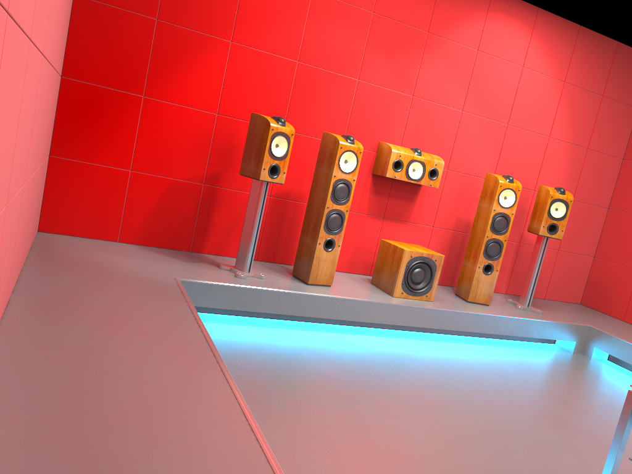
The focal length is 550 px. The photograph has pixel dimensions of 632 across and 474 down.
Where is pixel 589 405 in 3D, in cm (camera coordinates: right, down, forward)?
(168, 103, 335)

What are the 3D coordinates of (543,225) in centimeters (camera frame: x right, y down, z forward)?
(186, -9, 449)

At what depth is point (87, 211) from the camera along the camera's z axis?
11.9 ft

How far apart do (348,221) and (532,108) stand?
1.99 meters

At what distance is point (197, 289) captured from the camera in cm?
322

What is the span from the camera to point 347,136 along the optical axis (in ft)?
12.0

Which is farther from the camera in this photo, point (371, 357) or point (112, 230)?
point (112, 230)

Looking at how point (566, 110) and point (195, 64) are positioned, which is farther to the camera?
point (566, 110)

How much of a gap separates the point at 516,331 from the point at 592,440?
147 cm

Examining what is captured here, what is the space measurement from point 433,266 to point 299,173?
122 centimetres

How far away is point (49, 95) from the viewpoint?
2720 millimetres

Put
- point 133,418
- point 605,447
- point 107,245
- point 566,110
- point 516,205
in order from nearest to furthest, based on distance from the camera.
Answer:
point 133,418 → point 605,447 → point 107,245 → point 516,205 → point 566,110

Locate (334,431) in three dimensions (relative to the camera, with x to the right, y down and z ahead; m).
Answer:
(0.08, 0.82, 2.31)

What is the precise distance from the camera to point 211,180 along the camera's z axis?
3.90m

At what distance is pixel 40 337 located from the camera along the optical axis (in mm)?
1985

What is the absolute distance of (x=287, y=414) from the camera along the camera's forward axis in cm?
236

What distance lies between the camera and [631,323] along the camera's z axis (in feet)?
16.6

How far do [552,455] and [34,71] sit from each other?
8.79 feet

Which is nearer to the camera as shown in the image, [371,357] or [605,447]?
[605,447]

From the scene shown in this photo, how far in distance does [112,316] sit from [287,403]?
2.82ft

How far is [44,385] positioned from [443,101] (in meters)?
3.73

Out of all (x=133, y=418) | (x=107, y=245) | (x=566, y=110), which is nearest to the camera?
(x=133, y=418)

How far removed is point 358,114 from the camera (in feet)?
13.9
